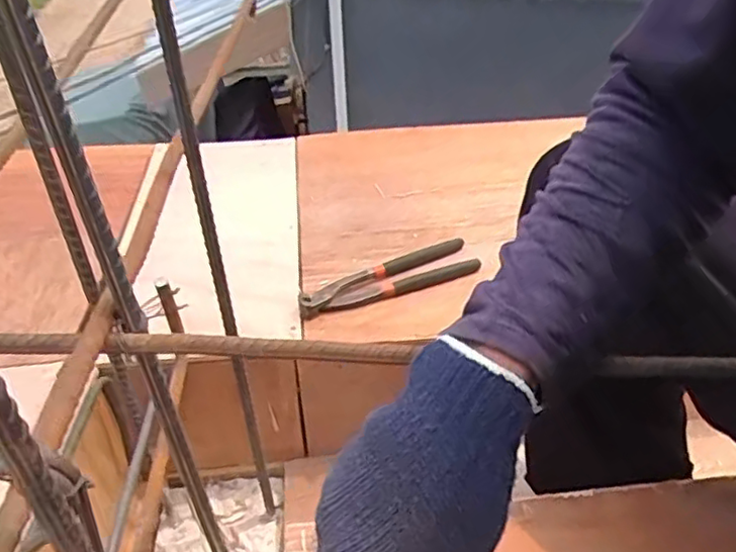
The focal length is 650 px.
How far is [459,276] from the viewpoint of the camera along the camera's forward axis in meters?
0.789

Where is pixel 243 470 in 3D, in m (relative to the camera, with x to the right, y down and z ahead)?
(-0.156, 0.243, 0.818)

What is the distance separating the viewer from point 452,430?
279 mm

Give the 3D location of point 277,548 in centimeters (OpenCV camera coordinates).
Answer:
(-10.3, 31.2, 74.9)

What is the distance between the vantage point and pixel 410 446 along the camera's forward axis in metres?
0.286

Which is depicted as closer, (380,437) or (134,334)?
(380,437)

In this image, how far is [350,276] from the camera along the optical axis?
0.778m

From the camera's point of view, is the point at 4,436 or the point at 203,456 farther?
the point at 203,456

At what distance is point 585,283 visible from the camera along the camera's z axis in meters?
0.318

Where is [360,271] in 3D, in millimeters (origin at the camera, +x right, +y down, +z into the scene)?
(-9, -6, 789)

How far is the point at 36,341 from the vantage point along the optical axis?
0.358 metres

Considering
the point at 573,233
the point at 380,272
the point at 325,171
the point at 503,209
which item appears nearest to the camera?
the point at 573,233

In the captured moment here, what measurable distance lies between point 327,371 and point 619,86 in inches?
18.43

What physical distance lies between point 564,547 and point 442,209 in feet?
1.687

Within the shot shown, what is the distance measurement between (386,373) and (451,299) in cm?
11.4

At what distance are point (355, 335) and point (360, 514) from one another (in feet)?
1.428

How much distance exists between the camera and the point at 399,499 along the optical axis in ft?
0.913

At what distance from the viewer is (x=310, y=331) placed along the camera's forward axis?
719 mm

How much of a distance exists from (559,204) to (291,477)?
568 mm

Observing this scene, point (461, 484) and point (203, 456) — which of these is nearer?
point (461, 484)

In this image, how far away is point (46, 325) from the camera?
0.759 m

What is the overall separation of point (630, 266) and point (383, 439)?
0.154 m

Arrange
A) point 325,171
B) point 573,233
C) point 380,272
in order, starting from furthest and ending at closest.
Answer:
1. point 325,171
2. point 380,272
3. point 573,233
